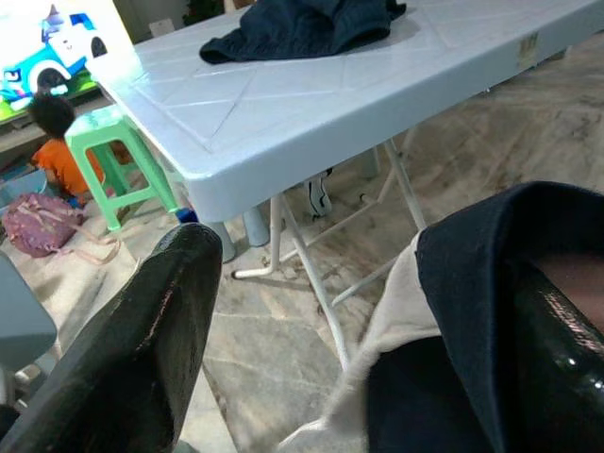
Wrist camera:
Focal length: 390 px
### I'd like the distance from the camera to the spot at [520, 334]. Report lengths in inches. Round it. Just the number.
3

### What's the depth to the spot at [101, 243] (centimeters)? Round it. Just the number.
156

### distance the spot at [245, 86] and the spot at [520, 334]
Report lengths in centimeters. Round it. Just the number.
42

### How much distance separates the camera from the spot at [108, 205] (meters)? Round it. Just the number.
1.56

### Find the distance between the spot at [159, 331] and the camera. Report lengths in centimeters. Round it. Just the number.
6

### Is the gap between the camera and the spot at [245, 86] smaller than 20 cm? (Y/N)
N

